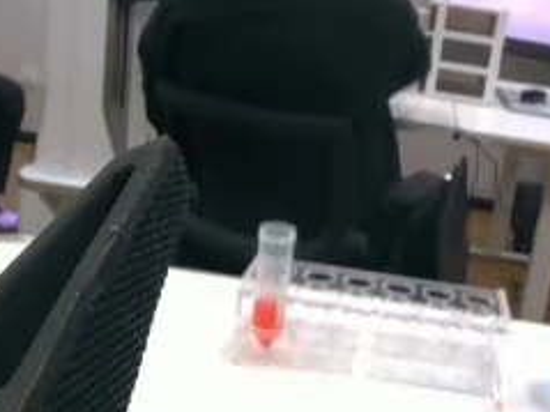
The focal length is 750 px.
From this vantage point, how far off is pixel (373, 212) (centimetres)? Roughly 145.6 cm
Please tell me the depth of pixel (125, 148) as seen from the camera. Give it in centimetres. Roughly 250.8 cm
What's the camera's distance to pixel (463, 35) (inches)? Roughly 85.1 in
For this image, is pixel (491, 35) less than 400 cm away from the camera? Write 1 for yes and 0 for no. 1
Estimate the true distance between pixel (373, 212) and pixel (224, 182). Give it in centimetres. Roughly 29.1 cm
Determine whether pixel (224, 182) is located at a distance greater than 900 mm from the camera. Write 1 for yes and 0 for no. 1
